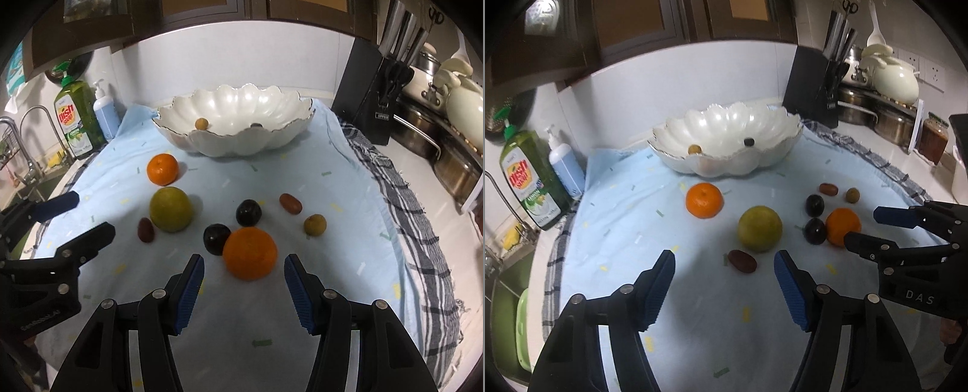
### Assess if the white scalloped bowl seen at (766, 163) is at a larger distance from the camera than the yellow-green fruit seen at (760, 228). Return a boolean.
True

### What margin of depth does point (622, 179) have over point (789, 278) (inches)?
10.3

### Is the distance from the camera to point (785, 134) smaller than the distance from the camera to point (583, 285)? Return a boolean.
False

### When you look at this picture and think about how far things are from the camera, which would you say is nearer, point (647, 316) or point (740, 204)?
point (647, 316)

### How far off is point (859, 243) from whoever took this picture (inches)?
4.7

